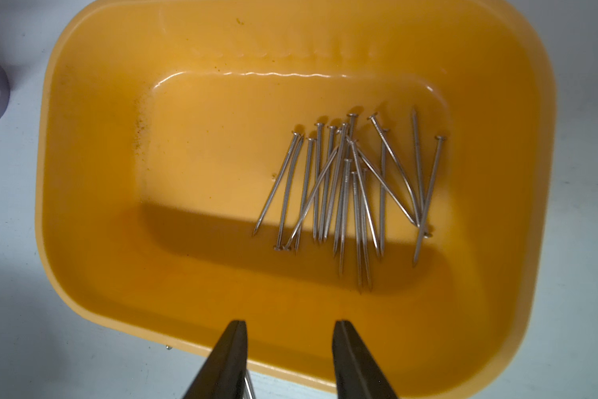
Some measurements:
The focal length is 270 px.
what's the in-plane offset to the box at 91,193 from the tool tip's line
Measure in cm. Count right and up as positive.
[-13, +0]
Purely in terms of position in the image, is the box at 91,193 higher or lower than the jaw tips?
higher
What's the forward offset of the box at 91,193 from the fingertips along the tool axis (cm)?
9
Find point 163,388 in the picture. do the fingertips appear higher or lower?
higher
